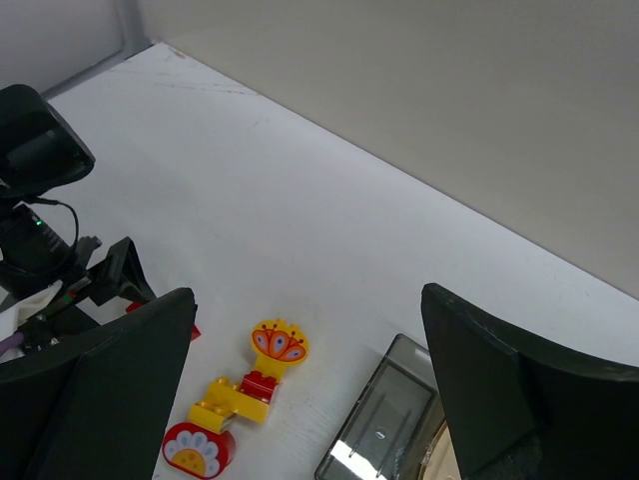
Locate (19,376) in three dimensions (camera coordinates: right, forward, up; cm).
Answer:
(-5.4, 7.0, -2.4)

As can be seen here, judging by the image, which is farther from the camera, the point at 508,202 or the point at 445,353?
the point at 508,202

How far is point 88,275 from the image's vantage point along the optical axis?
314 mm

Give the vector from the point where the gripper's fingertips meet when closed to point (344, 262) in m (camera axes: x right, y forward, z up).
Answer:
(0.036, 0.371, -0.006)

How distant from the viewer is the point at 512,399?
79 millimetres

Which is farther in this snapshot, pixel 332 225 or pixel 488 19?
pixel 332 225

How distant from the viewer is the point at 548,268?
0.546 meters

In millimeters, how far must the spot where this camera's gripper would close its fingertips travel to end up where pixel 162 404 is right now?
61

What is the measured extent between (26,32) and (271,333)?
65.1 centimetres

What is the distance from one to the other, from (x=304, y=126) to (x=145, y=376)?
0.597 m

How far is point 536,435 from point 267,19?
635 millimetres

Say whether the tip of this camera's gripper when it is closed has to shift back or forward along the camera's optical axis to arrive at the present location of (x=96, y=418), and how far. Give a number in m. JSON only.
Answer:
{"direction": "back", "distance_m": 0.065}

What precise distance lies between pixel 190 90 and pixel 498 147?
1.669 ft

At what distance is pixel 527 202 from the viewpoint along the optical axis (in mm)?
531

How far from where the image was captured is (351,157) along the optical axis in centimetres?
62.8

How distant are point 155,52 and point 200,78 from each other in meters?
0.117

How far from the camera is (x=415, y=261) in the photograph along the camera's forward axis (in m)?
0.532

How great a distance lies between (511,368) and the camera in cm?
7.9

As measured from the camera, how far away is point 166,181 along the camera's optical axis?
1.859ft

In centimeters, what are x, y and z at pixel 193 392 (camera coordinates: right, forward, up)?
(-13.5, 41.4, -15.8)

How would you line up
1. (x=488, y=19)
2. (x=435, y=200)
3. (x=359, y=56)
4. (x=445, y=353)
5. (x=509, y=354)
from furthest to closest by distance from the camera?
(x=435, y=200)
(x=359, y=56)
(x=488, y=19)
(x=445, y=353)
(x=509, y=354)

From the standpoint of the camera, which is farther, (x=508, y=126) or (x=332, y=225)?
(x=332, y=225)

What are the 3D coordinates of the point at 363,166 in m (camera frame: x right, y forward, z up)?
(0.066, 0.619, 0.119)

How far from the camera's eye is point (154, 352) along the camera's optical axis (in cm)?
11.3

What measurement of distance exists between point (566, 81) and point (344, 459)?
451 millimetres

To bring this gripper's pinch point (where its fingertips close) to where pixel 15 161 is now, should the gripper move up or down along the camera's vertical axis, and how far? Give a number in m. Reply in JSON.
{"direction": "up", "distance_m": 0.076}

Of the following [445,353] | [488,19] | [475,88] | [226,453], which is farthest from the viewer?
[475,88]
